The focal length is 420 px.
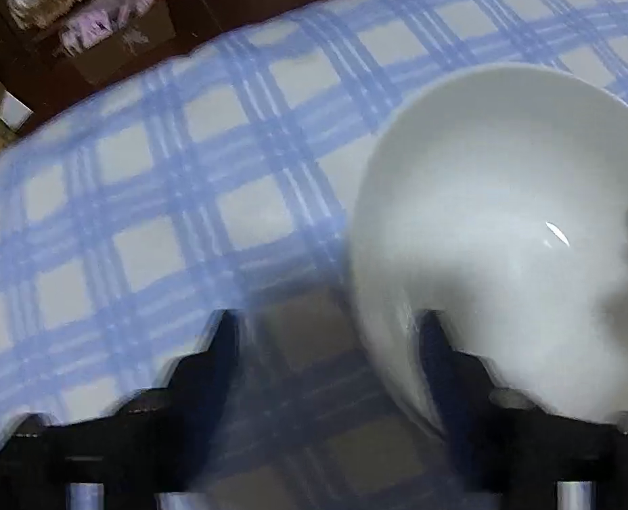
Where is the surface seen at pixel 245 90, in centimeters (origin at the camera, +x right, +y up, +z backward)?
(-3.5, 8.2, -19.5)

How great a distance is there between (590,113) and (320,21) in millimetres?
154

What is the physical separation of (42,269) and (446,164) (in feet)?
0.61

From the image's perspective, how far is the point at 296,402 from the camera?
0.15 m

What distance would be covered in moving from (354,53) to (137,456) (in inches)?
7.73

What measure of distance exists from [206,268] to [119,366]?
5.8 cm

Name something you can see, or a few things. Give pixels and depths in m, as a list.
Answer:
- large white glazed ceramic bowl (531, 238): 0.159 m
- blue-and-white checked tablecloth (132, 212): 0.179 m

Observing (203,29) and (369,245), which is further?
(203,29)

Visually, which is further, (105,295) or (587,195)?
(105,295)

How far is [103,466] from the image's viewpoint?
0.209 ft

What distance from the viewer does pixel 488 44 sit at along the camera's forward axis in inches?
7.52

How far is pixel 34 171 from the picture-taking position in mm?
189

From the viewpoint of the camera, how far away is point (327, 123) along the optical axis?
18.7cm

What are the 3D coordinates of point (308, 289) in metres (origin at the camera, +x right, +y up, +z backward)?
(-0.002, -0.014, -0.166)

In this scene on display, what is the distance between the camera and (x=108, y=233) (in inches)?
6.95

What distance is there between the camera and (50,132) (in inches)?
8.26

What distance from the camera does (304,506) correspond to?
13.9 cm

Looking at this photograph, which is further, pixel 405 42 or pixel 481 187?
pixel 405 42
